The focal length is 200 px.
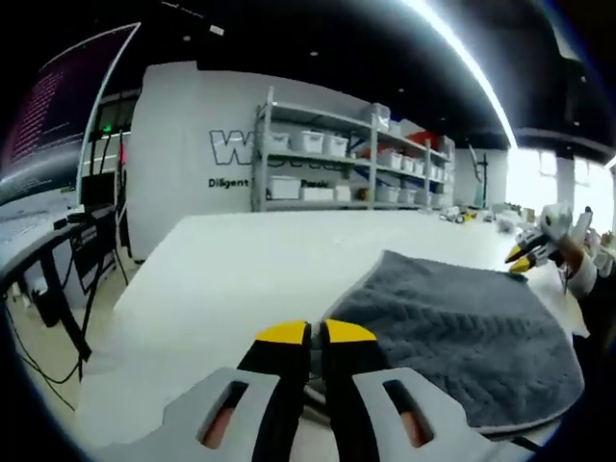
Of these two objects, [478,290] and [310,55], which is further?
[310,55]

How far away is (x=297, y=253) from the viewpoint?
43.7cm

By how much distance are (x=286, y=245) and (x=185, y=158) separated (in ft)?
7.680

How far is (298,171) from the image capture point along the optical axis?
282.9cm

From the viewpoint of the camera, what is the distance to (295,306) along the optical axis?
0.240 m

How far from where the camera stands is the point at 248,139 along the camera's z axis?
7.912 ft

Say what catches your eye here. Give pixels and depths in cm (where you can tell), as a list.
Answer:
- monitor (48,106)
- wall carrying large lettering (236,149): 236.6 cm
- grey towel (452,327): 15.6 cm

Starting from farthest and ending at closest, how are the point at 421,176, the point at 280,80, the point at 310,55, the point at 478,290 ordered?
1. the point at 421,176
2. the point at 280,80
3. the point at 310,55
4. the point at 478,290

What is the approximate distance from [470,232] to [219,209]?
2.564 m

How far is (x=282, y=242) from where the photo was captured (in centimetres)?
51.7

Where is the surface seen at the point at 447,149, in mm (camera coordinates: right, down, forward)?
(3251, -1940, 3839)

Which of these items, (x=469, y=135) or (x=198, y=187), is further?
(x=469, y=135)

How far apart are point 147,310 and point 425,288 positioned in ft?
1.255

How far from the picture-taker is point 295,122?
2.582 meters

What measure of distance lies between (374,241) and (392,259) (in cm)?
19.2

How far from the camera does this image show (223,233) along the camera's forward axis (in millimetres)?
576

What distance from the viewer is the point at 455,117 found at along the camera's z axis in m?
3.131

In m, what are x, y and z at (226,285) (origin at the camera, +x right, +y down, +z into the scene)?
(-0.126, 0.081, 0.277)
